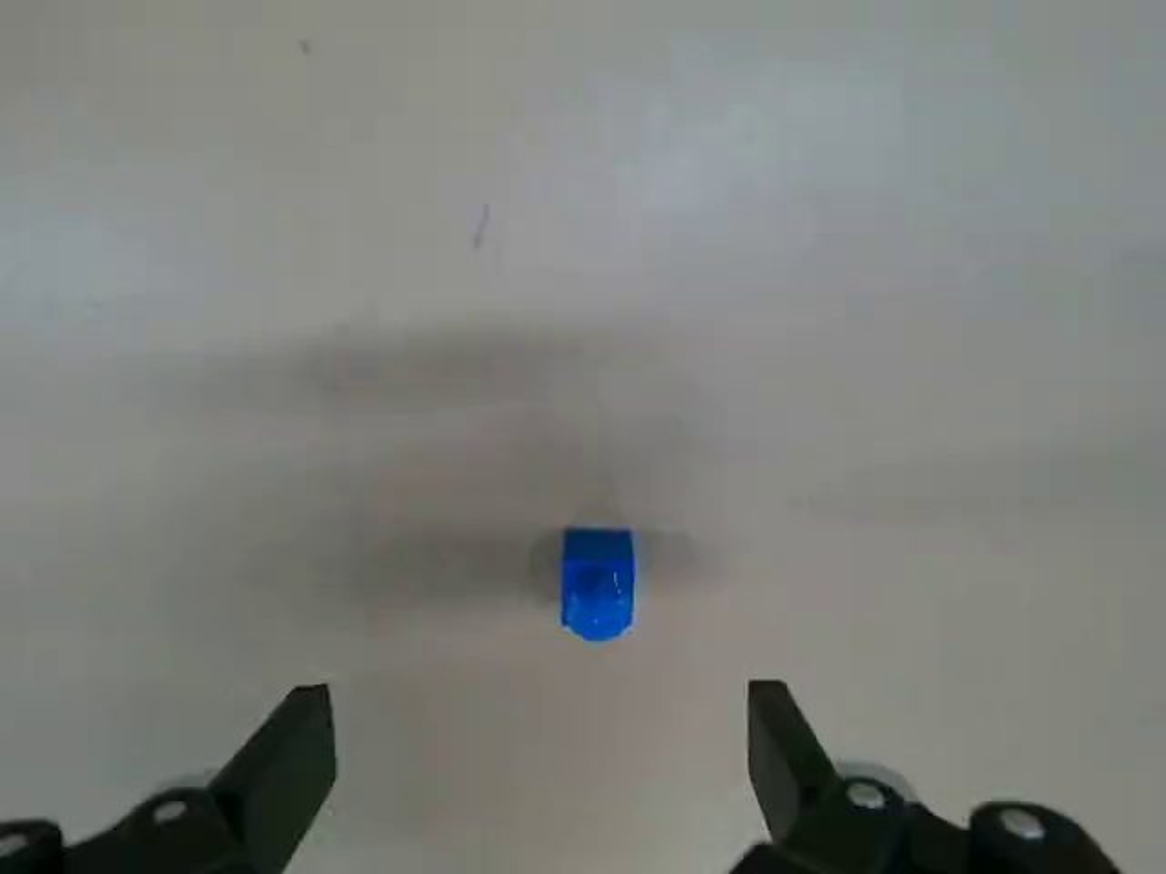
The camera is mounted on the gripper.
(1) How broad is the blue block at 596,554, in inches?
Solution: about 1.2 in
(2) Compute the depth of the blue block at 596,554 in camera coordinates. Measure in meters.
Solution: about 0.299 m
